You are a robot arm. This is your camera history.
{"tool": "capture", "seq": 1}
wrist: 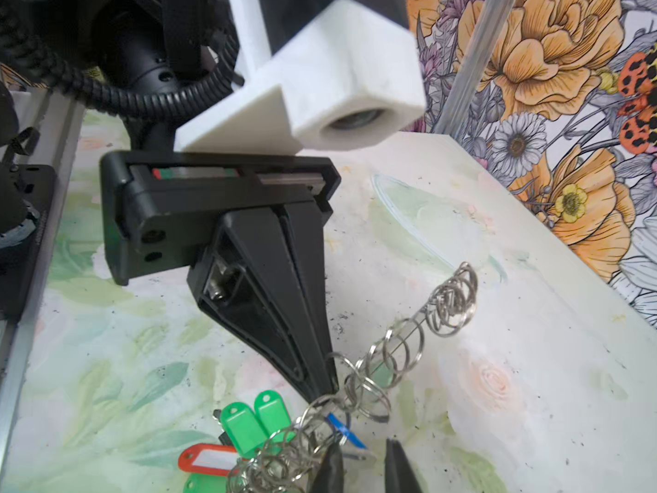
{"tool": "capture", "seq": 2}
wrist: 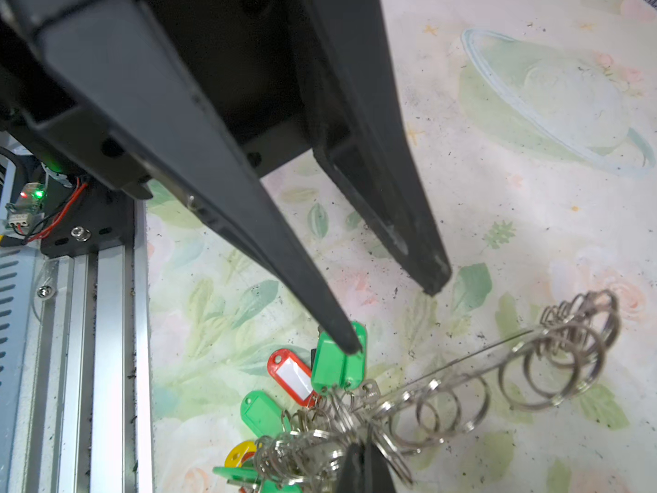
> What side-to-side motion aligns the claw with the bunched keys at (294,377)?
left: 47 mm
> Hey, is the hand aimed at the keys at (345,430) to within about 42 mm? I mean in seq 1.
yes
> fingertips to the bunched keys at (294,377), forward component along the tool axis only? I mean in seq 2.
roughly 109 mm
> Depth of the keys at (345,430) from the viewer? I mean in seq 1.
roughly 130 mm
